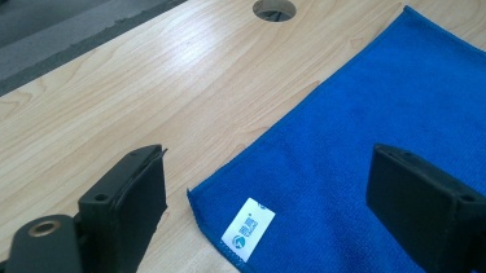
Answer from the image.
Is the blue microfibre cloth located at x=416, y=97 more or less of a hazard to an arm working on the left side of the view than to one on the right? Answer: Less
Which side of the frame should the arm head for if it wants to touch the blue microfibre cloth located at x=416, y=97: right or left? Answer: Right
